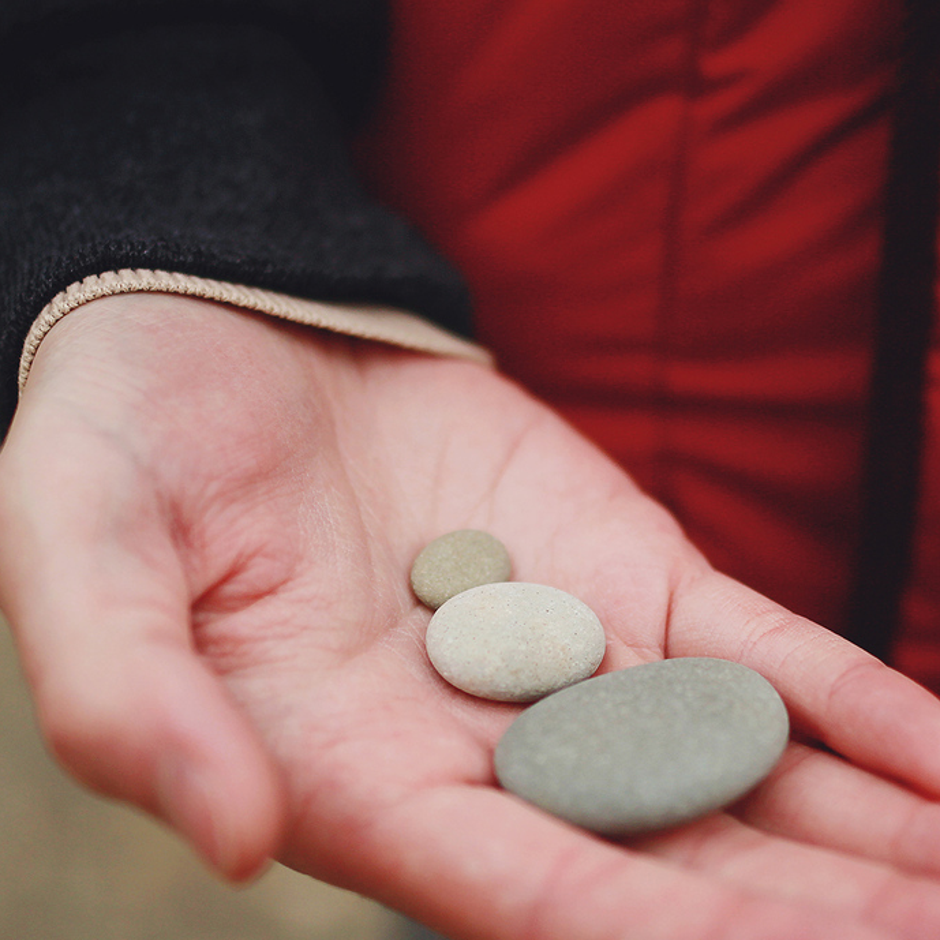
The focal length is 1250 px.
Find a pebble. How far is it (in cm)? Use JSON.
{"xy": [645, 746], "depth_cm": 17.7}
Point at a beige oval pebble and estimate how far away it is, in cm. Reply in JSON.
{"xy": [515, 640], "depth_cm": 19.7}
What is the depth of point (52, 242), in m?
0.195
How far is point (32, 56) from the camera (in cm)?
21.1
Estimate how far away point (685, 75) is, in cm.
20.7
